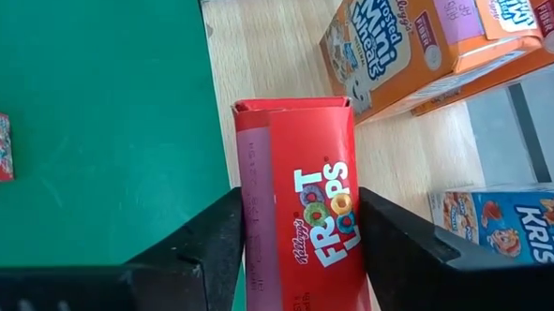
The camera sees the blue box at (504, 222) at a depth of 17 cm.
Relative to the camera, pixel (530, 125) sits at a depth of 133 cm.
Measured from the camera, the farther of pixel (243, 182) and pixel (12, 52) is pixel (12, 52).
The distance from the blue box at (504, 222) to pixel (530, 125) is 154 cm.
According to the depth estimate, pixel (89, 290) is 4 cm from the camera.
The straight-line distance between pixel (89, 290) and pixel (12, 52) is 44 cm.
